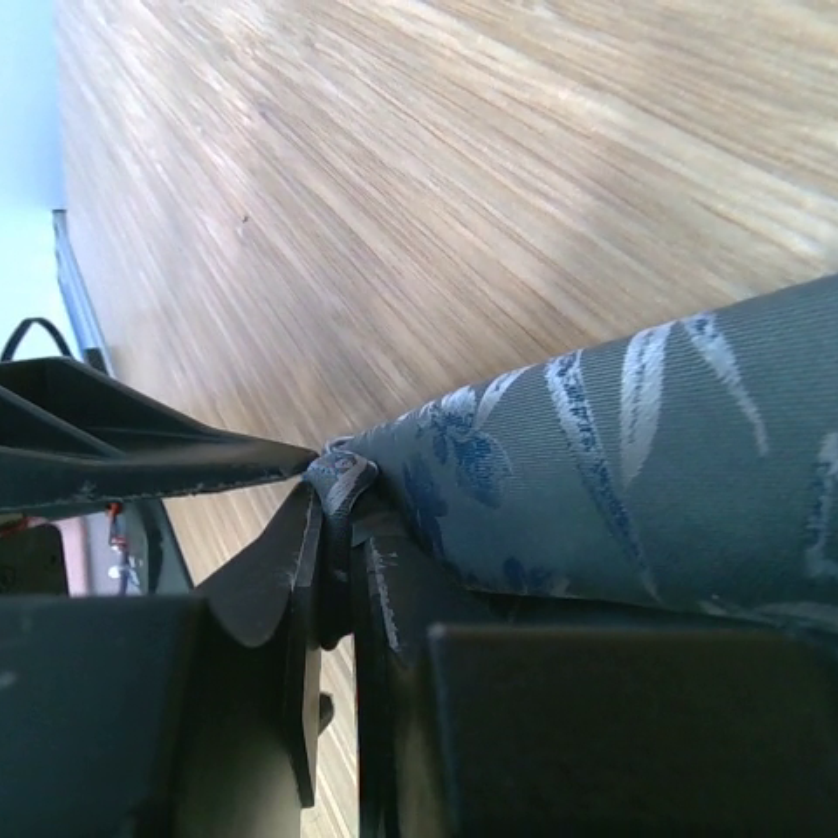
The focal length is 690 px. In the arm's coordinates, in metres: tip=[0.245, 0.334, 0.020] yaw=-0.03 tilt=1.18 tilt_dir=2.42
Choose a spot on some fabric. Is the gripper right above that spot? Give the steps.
Fabric: pixel (707, 463)
Going straight down, the gripper lands at: (380, 493)
Gap right in the image ≈ 0.083 m
Gap up in the image ≈ 0.033 m
Image right, in the arm's axes = (cos(yaw), sin(yaw)) = (cos(-0.03), sin(-0.03)) = (1.000, -0.030)
Image up, in the arm's axes = (-sin(yaw), cos(yaw)) = (0.030, 1.000)
Move = gap right × image right + gap up × image up = 0.083 × (1.000, -0.030) + 0.033 × (0.030, 1.000) = (0.084, 0.031) m
Target = tip + move = (0.245, 0.334) + (0.084, 0.031) = (0.329, 0.365) m
Distance to move = √(0.084² + 0.031²) = 0.090 m
Lined up (within 0.02 m)? 0.090 ≥ 0.02, so no
